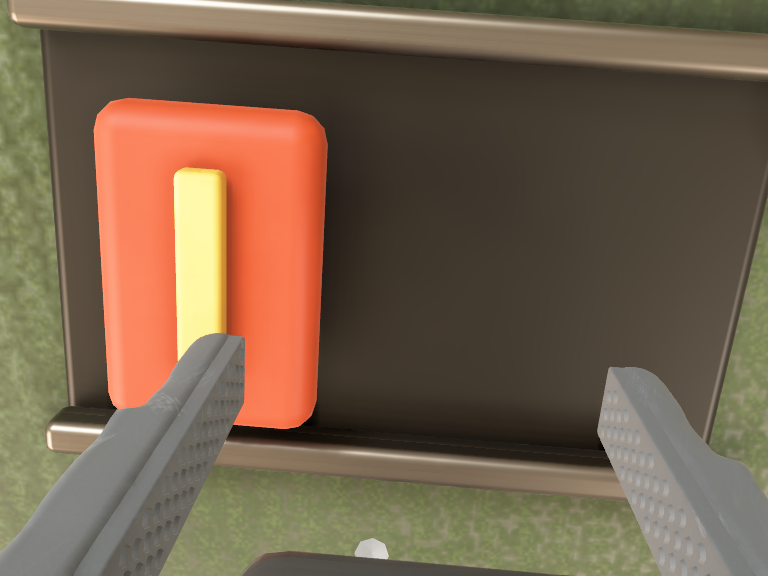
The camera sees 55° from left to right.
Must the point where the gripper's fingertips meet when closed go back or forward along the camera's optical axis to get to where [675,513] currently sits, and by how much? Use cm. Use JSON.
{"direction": "back", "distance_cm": 5.0}

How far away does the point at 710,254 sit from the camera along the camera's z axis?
22.4 cm

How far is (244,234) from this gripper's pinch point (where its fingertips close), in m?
0.061

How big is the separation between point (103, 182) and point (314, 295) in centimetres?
6.1

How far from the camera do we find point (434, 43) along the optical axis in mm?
193

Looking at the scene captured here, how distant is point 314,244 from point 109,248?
54mm

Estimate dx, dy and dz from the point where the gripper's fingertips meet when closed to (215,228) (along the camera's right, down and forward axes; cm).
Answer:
(-5.1, -3.7, 1.6)

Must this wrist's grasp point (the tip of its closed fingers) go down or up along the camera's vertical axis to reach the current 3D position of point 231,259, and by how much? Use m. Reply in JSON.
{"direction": "up", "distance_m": 0.029}

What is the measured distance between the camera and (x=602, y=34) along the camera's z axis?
0.191m

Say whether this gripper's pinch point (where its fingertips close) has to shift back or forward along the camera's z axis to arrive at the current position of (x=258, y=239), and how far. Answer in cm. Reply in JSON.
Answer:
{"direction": "forward", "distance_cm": 2.3}

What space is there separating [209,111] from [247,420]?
0.085 meters

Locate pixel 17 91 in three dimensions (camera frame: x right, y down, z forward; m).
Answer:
(-0.110, -0.059, 0.220)

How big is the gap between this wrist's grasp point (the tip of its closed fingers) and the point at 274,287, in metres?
0.051

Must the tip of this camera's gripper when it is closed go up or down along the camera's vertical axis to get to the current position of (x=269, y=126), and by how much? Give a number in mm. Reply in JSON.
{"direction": "up", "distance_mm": 62}

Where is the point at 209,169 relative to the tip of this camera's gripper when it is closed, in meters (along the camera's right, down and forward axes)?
(-0.052, -0.051, 0.017)

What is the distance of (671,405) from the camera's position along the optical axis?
5.74 inches

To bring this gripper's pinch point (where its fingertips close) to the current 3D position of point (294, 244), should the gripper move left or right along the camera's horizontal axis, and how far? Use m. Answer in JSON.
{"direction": "left", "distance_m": 0.032}

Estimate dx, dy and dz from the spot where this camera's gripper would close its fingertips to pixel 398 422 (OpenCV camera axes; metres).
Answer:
(-0.004, 0.023, 0.080)

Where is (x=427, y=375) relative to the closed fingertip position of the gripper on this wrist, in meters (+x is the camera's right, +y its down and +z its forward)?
(0.005, 0.007, 0.074)

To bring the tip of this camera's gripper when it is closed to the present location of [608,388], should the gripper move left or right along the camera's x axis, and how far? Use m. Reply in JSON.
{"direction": "right", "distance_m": 0.041}
